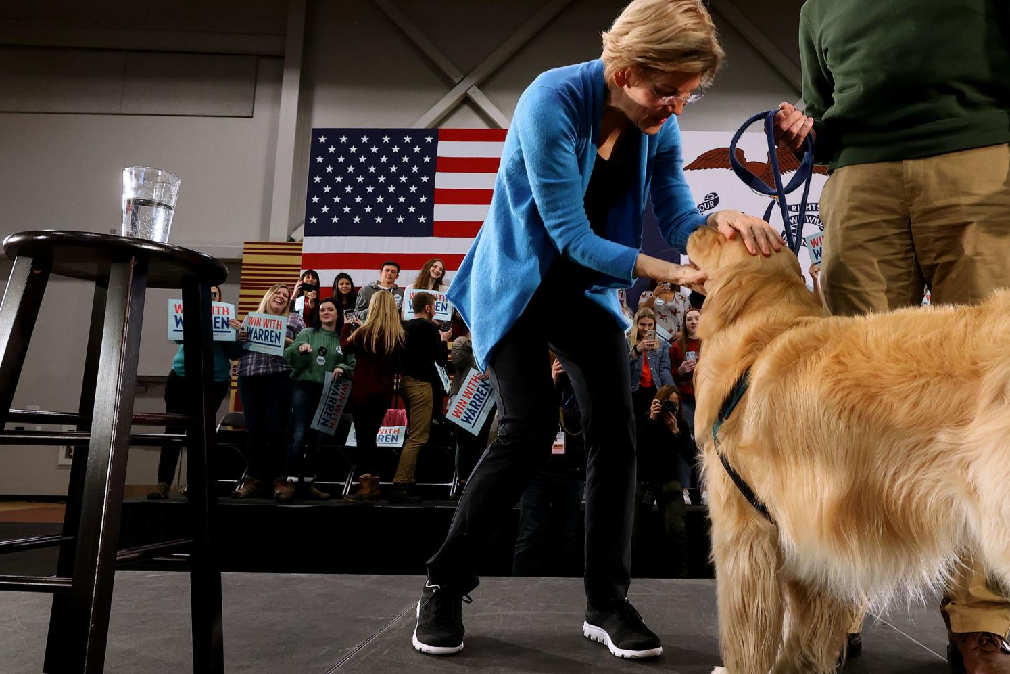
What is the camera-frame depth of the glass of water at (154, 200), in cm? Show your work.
Edge pixels: (151, 167), (151, 240)
True span across the view ≈ 17.9 cm
Apparent span = 240 - 167 = 73 px
Focal length ≈ 780 px
Depth = focal length * true span / apparent span = 780 * 17.9 / 73 = 191.3 cm
